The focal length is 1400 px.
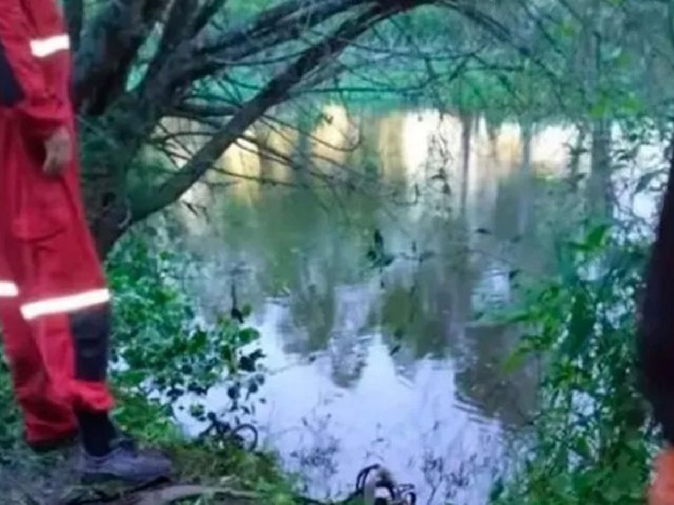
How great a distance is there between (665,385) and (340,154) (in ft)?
20.1

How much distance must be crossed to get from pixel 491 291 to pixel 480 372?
1.08 metres

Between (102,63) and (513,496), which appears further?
(102,63)

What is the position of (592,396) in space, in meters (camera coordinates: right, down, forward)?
(0.72, 0.41, 3.96)

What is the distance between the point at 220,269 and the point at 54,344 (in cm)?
649

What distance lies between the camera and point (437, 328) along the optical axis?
424 inches

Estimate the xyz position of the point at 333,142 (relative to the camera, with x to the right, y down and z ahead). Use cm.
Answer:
(-2, -56, 718)

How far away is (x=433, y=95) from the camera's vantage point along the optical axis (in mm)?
6726

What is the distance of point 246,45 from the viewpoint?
20.7 feet

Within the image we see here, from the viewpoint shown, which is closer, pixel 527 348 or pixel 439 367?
pixel 527 348

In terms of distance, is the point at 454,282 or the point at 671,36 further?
the point at 454,282

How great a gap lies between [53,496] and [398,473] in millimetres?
4070

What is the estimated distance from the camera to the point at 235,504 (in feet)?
11.5

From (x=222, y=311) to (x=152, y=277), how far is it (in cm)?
171

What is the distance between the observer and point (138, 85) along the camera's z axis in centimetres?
612

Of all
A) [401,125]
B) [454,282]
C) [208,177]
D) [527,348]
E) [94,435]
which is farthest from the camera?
[454,282]

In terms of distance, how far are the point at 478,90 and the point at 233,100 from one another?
120cm

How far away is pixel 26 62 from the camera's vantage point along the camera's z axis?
315 cm

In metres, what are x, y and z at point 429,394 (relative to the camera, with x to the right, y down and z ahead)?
(0.64, 0.98, 9.70)

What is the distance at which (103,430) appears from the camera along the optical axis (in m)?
3.51

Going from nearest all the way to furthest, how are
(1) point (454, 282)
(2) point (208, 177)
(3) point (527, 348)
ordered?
(3) point (527, 348) < (2) point (208, 177) < (1) point (454, 282)

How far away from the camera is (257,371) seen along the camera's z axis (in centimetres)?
705

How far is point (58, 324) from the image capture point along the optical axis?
339cm
